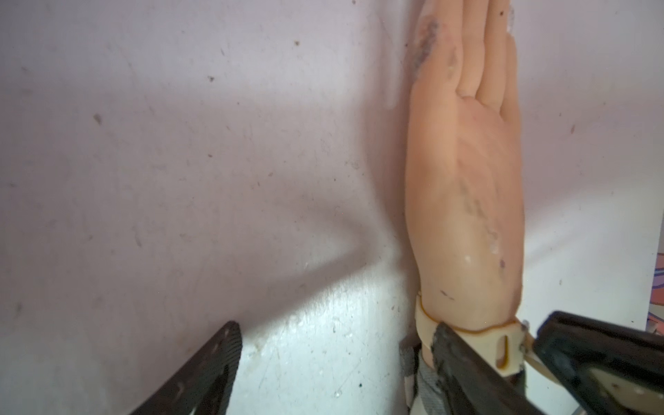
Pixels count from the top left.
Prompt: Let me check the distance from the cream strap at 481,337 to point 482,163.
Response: 7.2 centimetres.

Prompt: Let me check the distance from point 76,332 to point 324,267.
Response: 8.8 centimetres.

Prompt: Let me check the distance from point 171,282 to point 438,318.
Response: 11.4 centimetres.

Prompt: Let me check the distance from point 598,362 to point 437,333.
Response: 6.4 centimetres.

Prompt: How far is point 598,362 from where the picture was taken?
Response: 9.1 centimetres.

